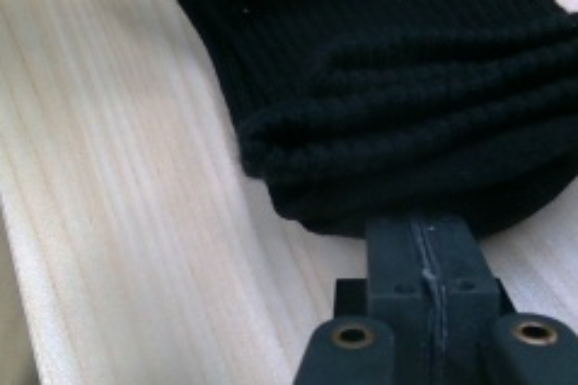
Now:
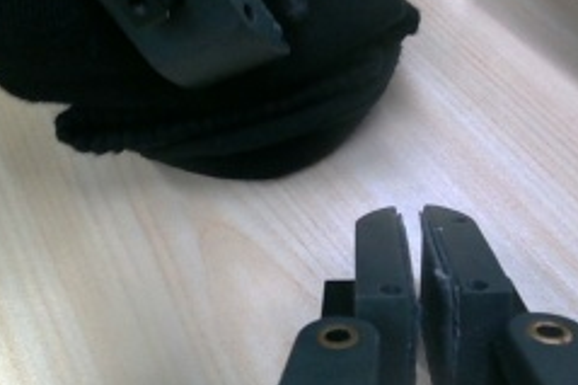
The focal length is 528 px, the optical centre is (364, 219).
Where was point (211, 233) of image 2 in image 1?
hidden
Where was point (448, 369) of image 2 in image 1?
on the gripper
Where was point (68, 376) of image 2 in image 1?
out of view
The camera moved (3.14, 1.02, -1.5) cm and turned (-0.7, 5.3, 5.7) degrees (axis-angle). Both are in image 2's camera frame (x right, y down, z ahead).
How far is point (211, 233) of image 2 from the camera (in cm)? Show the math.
Same point in image 1: hidden, so can't triangulate
Estimated depth ≈ 13.0 cm
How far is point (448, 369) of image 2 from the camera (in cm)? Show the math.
Same point in image 1: it moves with the camera, so can't triangulate
Estimated depth ≈ 6.8 cm
